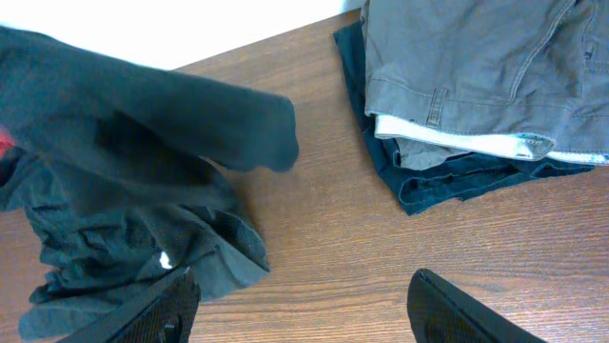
For this image, determine the depth of the point at x=33, y=191. Answer: 49.2 centimetres
Which is further into the scene, the point at x=354, y=27 or the point at x=544, y=205? Answer: The point at x=354, y=27
does the point at x=584, y=161 exceed 22 centimetres in distance from the camera
(Y/N) Answer: Y
Compare the point at x=481, y=190 with the point at x=57, y=269: which one is closer to the camera? Answer: The point at x=481, y=190
Tell me the distance from the viewpoint to the point at x=336, y=51. Answer: 46.2 centimetres
